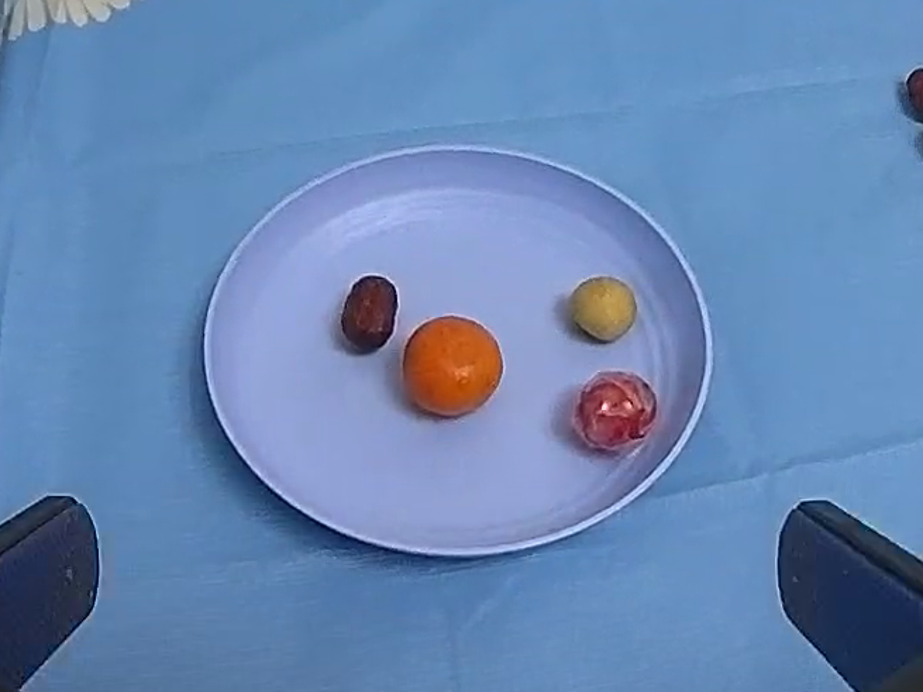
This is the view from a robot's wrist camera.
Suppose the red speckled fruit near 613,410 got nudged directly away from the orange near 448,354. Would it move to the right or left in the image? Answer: Right.
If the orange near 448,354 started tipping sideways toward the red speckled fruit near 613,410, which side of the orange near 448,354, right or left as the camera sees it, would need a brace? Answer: Right.
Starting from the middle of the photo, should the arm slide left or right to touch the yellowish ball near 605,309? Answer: Right.
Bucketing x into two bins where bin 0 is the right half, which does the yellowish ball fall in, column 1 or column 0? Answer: Column 0.
